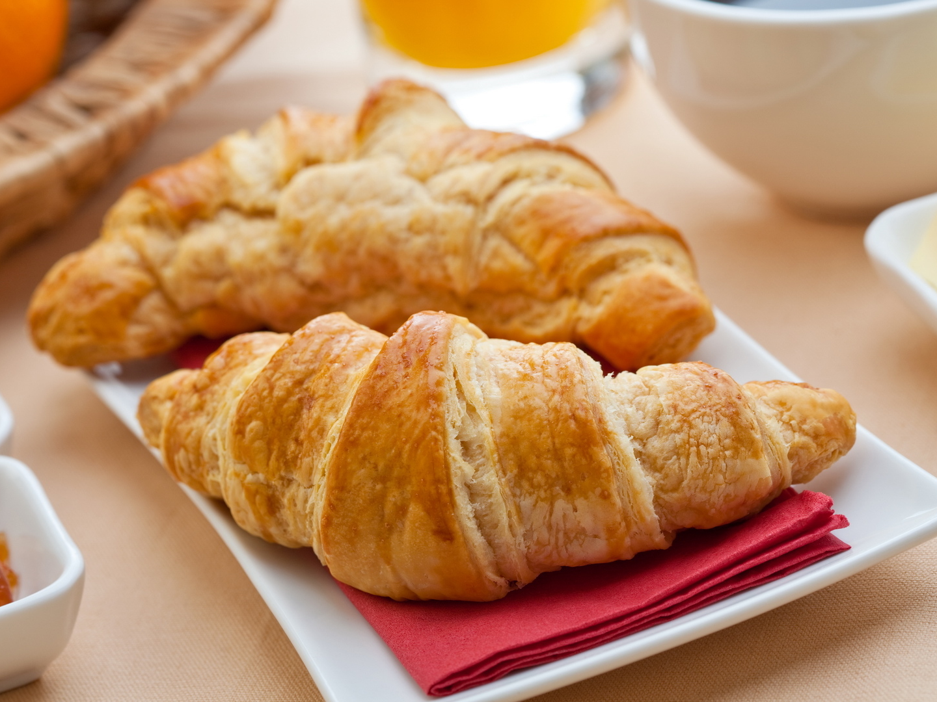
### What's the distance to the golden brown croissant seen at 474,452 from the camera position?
About 33 centimetres from the camera.

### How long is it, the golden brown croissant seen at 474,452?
About 13 centimetres.

